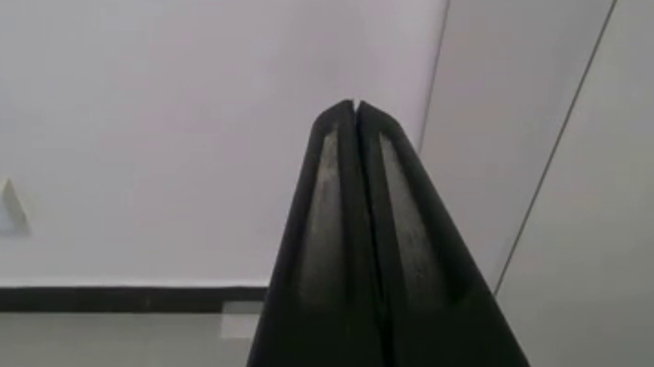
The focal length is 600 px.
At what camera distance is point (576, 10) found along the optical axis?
318 mm

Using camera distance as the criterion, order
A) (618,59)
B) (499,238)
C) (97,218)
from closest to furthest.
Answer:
1. (618,59)
2. (499,238)
3. (97,218)

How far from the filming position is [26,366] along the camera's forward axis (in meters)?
0.86

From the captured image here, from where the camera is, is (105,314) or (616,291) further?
(105,314)

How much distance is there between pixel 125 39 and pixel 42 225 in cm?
32.8

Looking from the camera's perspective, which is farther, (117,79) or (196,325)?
(196,325)

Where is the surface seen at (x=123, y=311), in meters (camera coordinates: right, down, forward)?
(-0.309, 0.192, 0.906)

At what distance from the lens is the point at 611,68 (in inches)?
12.24

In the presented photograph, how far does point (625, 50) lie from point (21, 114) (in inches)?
23.31

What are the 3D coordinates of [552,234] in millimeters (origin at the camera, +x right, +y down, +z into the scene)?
(152, 34, 413)

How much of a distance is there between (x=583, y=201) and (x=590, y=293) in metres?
0.12

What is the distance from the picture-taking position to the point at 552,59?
351 millimetres

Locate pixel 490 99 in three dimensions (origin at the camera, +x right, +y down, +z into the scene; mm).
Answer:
(125, -65, 461)

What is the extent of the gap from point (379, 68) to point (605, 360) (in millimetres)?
354

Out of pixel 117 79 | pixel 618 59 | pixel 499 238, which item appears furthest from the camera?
pixel 117 79

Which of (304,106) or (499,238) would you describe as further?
(304,106)

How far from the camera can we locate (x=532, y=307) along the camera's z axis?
0.48 m

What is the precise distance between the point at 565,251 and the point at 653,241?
64 millimetres

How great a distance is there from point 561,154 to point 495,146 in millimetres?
97

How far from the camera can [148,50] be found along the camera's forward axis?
1.933 feet

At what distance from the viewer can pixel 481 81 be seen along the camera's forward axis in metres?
0.48

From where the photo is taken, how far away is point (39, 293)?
869 millimetres

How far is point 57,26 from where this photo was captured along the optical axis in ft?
1.85
